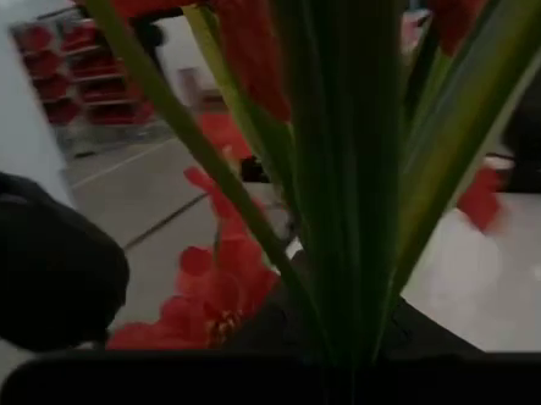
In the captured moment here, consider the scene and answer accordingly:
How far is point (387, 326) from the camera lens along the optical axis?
64mm

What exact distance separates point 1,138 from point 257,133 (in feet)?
9.173

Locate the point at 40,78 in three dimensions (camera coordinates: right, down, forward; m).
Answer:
(-2.553, -1.380, 4.454)

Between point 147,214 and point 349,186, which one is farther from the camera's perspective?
point 147,214

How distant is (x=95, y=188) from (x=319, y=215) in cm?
406.9

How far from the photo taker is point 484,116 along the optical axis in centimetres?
6.8

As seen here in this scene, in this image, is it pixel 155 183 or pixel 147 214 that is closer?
pixel 147 214

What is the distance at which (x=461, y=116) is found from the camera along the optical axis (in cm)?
6.9

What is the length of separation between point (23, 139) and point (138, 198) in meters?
1.040

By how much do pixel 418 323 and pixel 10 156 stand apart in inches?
112.32

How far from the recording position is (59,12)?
14.390 ft

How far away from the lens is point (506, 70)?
0.066 m

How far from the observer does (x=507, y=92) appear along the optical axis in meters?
0.067

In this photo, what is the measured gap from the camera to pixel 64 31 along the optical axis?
4.424 m

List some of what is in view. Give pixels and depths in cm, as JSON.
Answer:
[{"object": "stems", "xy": [348, 161], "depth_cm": 6.2}]

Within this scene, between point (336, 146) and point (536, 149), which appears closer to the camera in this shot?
point (336, 146)

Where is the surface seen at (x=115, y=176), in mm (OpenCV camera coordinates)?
(-1554, -264, 4024)

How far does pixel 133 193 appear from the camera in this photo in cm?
350.1
